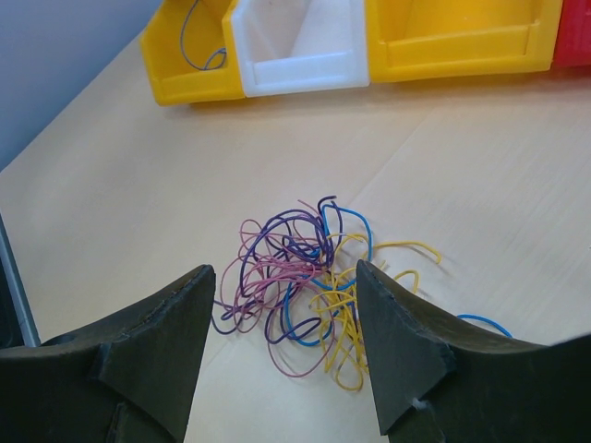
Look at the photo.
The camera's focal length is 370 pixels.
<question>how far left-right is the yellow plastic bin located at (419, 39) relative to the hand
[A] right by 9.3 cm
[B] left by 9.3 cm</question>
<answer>A</answer>
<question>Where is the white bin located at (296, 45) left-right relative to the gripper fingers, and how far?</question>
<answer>right by 0.6 cm</answer>
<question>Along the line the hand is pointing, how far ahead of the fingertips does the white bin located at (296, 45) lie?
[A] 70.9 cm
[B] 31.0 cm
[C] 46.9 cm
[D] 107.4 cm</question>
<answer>B</answer>
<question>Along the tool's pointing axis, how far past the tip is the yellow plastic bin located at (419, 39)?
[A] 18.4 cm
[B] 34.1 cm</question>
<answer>A</answer>
